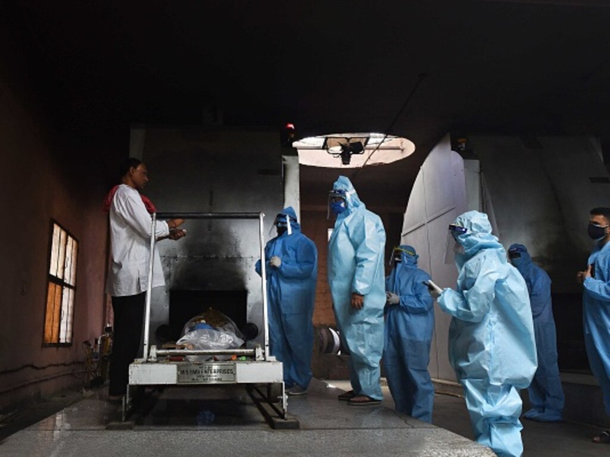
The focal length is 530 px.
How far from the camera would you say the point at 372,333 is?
11.2ft

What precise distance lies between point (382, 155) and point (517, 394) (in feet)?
21.1

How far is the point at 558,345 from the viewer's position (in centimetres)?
583

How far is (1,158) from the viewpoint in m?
4.50

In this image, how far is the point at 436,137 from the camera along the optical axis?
739 cm

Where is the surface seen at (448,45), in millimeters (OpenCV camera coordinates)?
(1397, -1784, 5160)

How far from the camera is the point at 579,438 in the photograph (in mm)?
3967

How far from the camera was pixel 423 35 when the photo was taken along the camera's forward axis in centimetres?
499

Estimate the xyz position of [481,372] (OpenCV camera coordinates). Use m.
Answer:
(0.89, 0.73, 2.67)

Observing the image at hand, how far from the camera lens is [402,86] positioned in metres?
6.00

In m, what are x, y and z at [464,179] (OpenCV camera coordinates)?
(1.88, -0.58, 6.23)

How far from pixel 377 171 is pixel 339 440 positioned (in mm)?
7324

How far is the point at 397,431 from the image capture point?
2430 millimetres

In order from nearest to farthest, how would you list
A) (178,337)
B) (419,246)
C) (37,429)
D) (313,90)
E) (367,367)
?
(37,429) → (367,367) → (178,337) → (313,90) → (419,246)

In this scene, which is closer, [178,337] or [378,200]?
[178,337]

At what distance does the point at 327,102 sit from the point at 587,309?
381cm

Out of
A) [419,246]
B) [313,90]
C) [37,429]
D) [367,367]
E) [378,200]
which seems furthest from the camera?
[378,200]

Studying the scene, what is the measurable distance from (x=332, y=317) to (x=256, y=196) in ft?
21.8

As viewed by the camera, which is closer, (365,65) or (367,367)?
(367,367)

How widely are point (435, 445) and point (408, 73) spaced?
4440 millimetres

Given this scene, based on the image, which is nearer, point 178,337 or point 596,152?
point 178,337

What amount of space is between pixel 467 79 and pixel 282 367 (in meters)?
4.41

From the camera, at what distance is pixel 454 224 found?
3.11 metres
